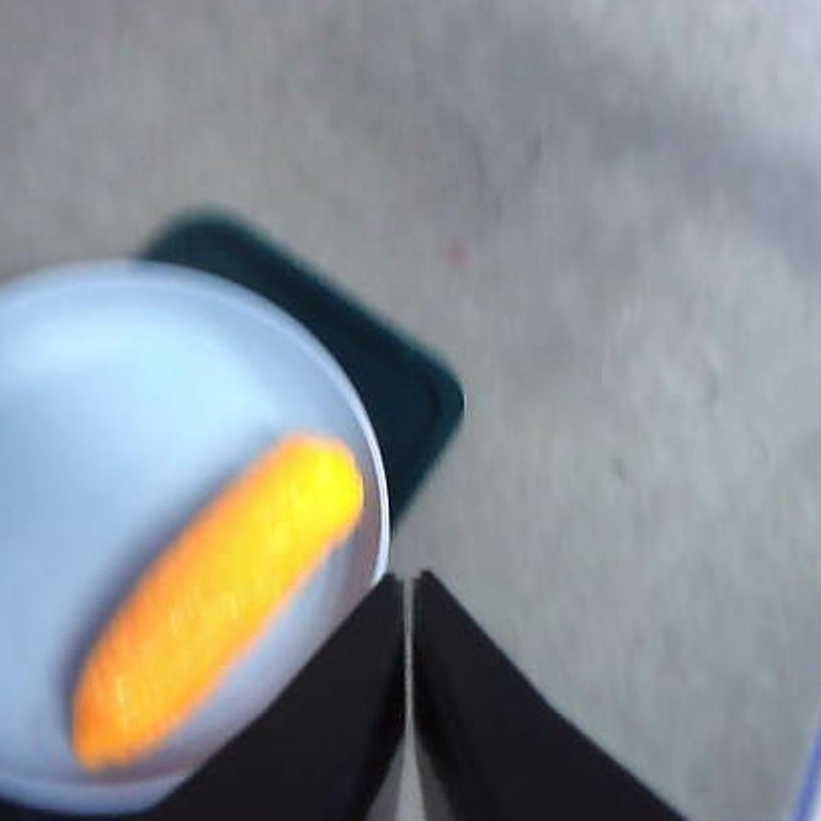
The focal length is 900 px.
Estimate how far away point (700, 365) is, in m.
0.483
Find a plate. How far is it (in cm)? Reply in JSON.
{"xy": [38, 447], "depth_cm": 38.0}
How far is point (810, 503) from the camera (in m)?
0.459
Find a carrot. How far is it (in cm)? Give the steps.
Position in the image: (238, 562)
Edge pixels: (75, 751), (339, 445)
Apparent size = sqrt((339 - 75)^2 + (751 - 445)^2) = 404 px
Actual size ≈ 14.6 cm
Distance from the camera = focal length * actual size / apparent size = 900 * 14.6 / 404 = 32.5 cm
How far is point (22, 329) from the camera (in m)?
0.382
